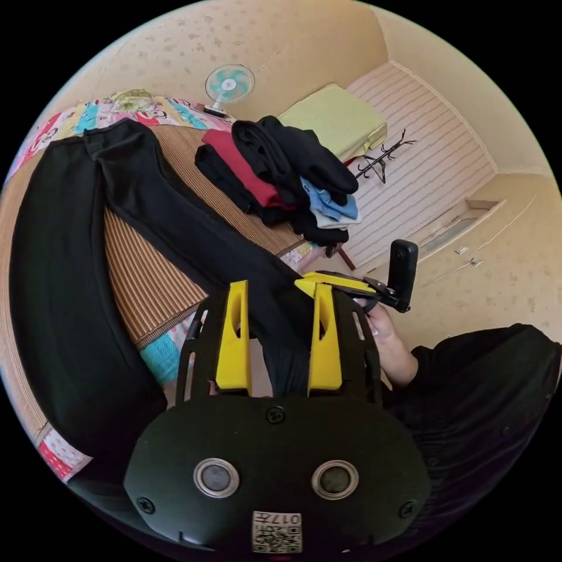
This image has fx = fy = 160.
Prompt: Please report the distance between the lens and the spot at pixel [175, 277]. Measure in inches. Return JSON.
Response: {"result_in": 9.7}

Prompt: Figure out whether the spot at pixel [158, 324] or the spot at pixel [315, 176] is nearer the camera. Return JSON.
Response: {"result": "spot at pixel [158, 324]"}

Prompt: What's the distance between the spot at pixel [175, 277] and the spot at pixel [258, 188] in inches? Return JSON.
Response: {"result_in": 12.3}

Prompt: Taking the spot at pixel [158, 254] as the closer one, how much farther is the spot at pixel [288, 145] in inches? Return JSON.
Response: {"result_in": 4.7}

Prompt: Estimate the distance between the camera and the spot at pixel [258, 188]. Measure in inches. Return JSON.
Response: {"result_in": 15.7}

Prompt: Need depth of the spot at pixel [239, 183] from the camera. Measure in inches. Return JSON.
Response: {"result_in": 16.5}

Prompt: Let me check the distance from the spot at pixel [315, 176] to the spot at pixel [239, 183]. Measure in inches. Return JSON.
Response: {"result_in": 8.6}

